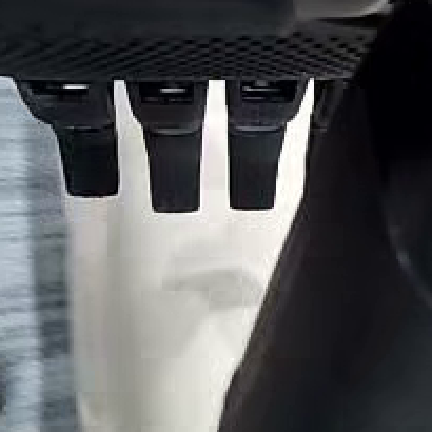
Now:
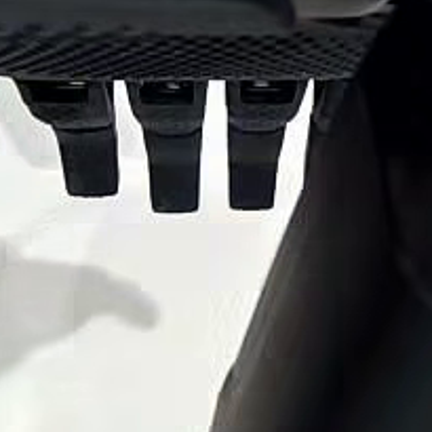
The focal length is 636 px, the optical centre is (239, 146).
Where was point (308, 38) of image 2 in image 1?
on the gripper
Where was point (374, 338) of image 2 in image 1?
on the gripper
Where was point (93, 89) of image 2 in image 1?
on the gripper
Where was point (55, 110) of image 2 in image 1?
on the gripper
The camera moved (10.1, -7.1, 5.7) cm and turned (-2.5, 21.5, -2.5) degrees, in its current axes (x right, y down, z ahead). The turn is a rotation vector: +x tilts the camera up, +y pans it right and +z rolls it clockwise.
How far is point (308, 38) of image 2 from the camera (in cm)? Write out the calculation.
Same point in image 1: it moves with the camera, so can't triangulate
Depth by eye ≈ 8.2 cm
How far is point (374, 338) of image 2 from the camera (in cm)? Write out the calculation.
Same point in image 1: it moves with the camera, so can't triangulate
Depth by eye ≈ 6.9 cm
